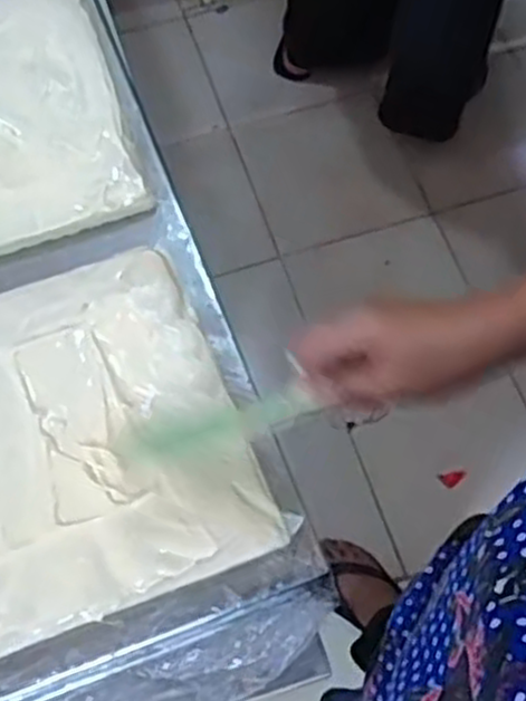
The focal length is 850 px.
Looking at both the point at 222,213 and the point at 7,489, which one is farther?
the point at 222,213

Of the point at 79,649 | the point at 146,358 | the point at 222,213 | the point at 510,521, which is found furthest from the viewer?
the point at 222,213

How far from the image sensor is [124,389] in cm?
60.7

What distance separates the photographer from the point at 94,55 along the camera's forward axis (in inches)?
28.41

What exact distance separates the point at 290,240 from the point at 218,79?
1.199ft

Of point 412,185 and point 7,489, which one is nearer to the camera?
point 7,489

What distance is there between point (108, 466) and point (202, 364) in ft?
0.334

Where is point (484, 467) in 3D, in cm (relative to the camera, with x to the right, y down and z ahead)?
(36.4, 19.4, 142.3)

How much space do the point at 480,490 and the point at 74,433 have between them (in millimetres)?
993

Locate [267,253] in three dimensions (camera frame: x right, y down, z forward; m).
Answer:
(0.007, -0.180, 1.591)

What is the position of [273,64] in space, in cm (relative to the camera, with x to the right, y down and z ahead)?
(2.0, -60.1, 179.2)

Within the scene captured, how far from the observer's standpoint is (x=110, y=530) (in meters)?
0.558

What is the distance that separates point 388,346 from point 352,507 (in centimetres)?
91.0

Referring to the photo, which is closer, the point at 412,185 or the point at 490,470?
the point at 490,470

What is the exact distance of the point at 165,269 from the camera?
2.127 ft

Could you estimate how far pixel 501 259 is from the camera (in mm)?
1651

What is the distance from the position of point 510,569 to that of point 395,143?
4.900 feet

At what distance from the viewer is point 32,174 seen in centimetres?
68.0

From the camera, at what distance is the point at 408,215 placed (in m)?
1.697

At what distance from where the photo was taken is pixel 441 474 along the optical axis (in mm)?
1439

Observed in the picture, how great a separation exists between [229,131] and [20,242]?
1.121 metres

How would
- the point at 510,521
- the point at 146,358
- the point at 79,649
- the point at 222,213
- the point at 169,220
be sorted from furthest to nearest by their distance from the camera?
the point at 222,213
the point at 169,220
the point at 146,358
the point at 79,649
the point at 510,521

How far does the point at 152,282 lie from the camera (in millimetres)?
639
